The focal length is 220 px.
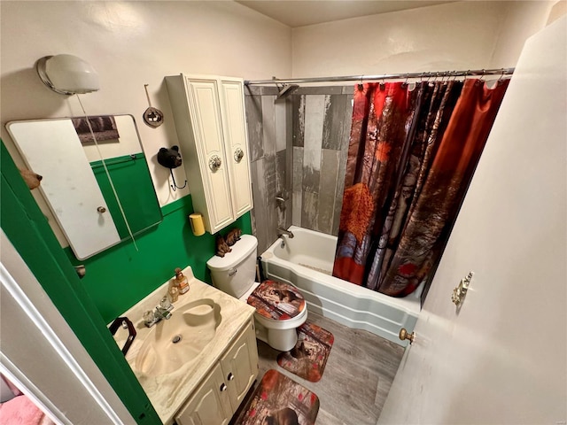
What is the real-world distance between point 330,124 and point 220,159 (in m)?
1.18

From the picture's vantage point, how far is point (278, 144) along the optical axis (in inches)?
78.9

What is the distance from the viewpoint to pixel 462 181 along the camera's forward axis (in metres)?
1.31

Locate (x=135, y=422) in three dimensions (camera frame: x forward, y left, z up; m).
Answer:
(0.53, 0.36, -0.51)

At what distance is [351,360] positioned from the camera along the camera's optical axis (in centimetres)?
165

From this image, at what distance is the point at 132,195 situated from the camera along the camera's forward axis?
1.04 meters

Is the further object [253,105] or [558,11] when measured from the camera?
[253,105]

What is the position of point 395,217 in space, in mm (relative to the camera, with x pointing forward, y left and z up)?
(1610, -811, -35)

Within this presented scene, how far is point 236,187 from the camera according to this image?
4.81 feet

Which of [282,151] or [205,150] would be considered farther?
[282,151]

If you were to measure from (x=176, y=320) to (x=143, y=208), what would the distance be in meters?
0.63

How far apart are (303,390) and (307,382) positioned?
0.06m

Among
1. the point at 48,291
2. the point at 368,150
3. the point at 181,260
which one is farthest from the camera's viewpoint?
the point at 368,150

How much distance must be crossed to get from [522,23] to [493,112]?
0.48 m

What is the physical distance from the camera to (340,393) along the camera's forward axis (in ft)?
4.82

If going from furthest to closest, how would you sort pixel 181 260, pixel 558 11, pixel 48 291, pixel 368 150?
pixel 368 150, pixel 181 260, pixel 558 11, pixel 48 291

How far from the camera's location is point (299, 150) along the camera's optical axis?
88.1 inches

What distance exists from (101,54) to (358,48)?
71.5 inches

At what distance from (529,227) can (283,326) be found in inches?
55.8

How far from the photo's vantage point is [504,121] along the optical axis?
1.82 feet

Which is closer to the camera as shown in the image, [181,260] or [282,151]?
[181,260]

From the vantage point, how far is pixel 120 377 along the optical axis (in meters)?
0.47

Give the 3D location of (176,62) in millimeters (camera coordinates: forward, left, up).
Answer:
(1101, 528, 743)
